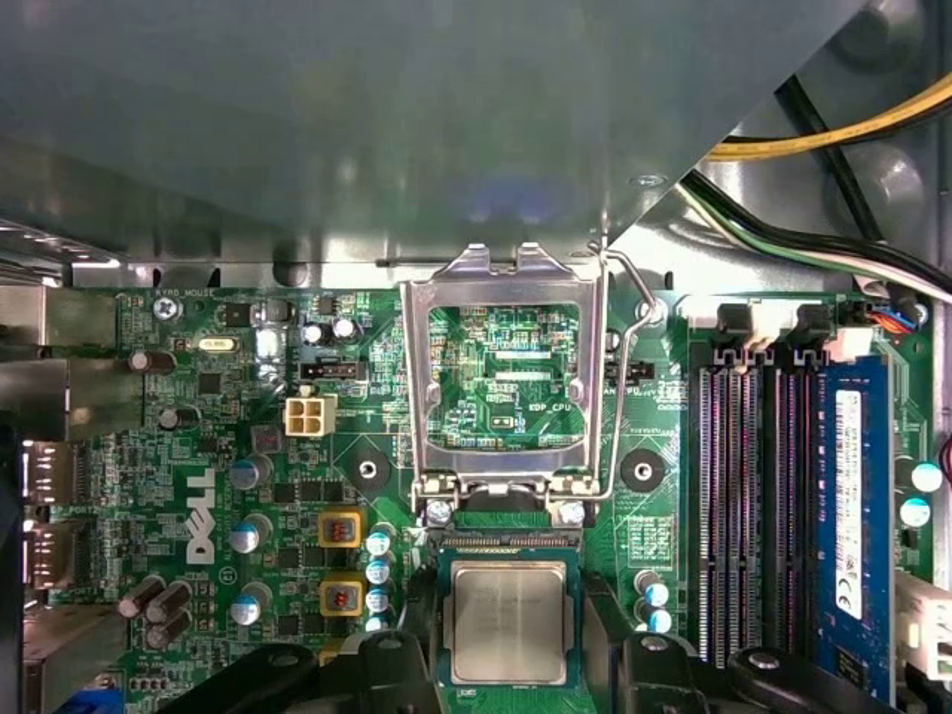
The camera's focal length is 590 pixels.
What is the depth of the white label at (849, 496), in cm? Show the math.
Physical span ~ 5.3 cm
Edge pixels: (849, 391), (849, 613)
Span in the image = 613 - 391 = 222 px
Distance from the camera = focal length * physical span / span in the image = 590 * 5.3 / 222 = 14.1 cm
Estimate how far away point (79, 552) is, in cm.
16.0
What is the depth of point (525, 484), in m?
0.16
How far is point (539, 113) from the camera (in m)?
0.07
